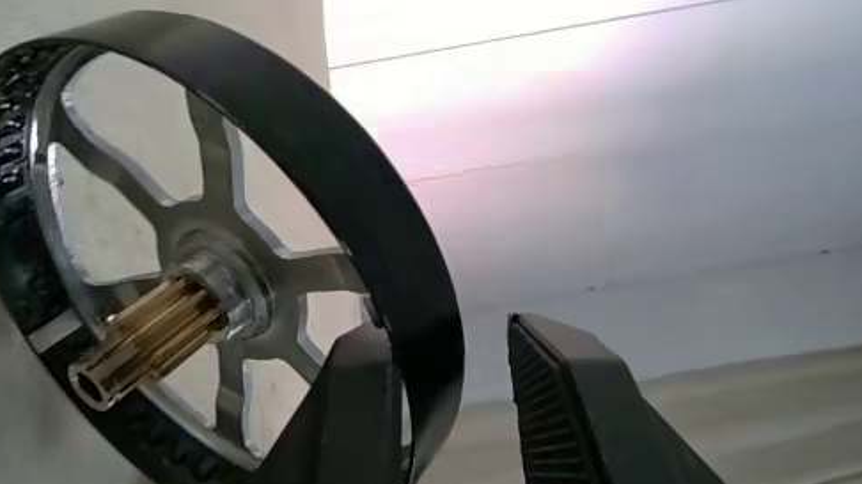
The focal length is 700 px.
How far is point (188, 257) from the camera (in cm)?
11.7
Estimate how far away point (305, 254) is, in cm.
11.1
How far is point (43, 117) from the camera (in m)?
0.114
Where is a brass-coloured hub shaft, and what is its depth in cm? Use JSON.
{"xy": [155, 335], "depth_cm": 10.9}
